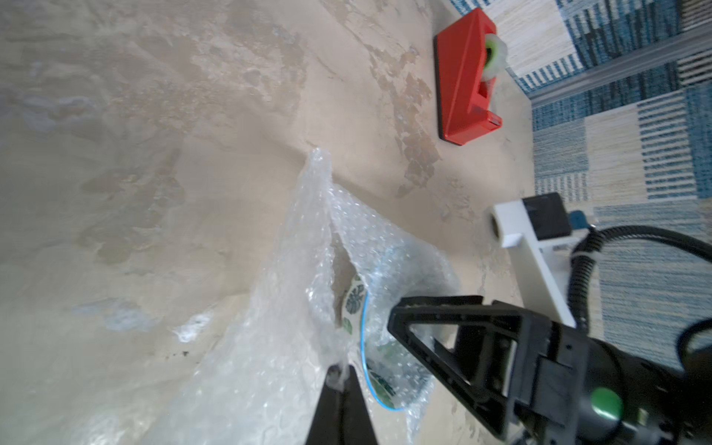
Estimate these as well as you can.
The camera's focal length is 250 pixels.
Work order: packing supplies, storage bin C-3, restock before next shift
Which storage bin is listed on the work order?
Bin C-3
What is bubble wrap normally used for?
It is used to cushion fragile items so they don't break during shipping or storage.
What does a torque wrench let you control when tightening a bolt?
It lets you control how much turning force is applied to the bolt.
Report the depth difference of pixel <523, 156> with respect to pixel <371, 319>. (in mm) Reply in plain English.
350 mm more distance.
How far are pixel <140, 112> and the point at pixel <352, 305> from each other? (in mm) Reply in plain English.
Best guess: 194 mm.
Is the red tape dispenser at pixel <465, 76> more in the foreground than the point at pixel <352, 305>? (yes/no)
No.
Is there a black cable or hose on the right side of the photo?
Yes, a ribbed black cable or hose curves along the right side.
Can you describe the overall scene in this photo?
A worn, beige tabletop holds a sheet of bubble wrap bunched around a patterned item with a blue rim, with a red tape dispenser farther back. A black robotic gripper arm reaches in from the right, and another gripper's dark fingertips show at the bottom edge. A blue and cream patterned textile lies beyond the table.
